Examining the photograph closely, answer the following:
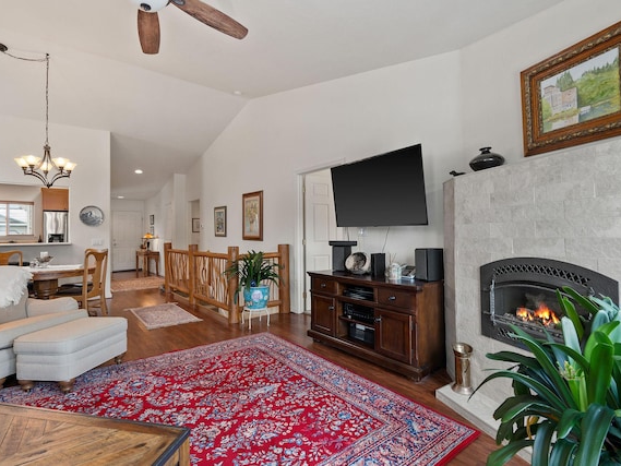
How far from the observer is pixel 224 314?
480 cm

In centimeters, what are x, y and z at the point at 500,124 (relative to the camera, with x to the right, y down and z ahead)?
(159, -91, 270)

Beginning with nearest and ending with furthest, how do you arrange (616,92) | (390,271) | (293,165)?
(616,92)
(390,271)
(293,165)

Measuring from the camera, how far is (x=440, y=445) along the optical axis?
1.77 m

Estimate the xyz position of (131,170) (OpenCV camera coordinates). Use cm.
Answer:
(-444, -154, 771)

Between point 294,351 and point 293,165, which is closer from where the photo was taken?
point 294,351

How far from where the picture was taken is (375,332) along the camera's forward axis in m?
2.85

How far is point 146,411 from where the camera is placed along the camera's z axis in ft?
6.84

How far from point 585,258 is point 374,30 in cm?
247

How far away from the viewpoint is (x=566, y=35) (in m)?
2.26

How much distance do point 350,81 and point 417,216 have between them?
214cm

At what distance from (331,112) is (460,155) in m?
1.91

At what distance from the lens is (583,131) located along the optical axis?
7.03 feet

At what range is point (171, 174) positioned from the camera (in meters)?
8.51

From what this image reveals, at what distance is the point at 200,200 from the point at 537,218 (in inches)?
281

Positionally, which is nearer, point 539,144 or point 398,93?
point 539,144

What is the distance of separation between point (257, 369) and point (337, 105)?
3.31 meters

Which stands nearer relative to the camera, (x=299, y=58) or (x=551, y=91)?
(x=551, y=91)

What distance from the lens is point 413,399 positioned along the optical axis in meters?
2.27

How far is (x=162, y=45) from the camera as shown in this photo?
3609 millimetres

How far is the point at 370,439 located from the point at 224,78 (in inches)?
179

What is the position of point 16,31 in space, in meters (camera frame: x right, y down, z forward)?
(-3.39, -2.33, 3.56)

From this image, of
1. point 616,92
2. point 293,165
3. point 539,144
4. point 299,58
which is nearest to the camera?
point 616,92
